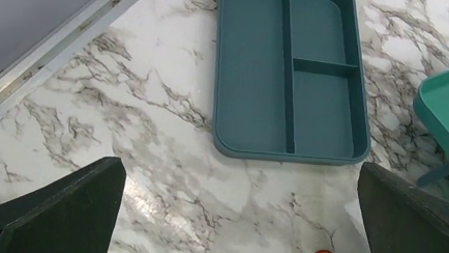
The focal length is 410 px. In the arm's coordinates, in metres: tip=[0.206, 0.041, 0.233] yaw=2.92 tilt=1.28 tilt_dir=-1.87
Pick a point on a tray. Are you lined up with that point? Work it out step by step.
Tray: at (289, 80)
Spot straight below the gripper: (179, 241)
Offset right in the image ≈ 0.100 m
Offset up in the image ≈ 0.163 m
Image right, in the arm's axes = (cos(yaw), sin(yaw)) = (cos(2.92), sin(2.92)) = (-0.976, 0.220)
Image up, in the arm's axes = (-sin(yaw), cos(yaw)) = (-0.220, -0.976)
Move = offset right · image right + offset up · image up = 0.100 · (-0.976, 0.220) + 0.163 · (-0.220, -0.976) = (-0.133, -0.137) m
Goal = tip + move = (0.206, 0.041) + (-0.133, -0.137) = (0.073, -0.096) m
Length of the move = √((-0.133)² + (-0.137)²) = 0.191 m
Lined up (within 0.02 m)? 0.191 ≥ 0.02, so no
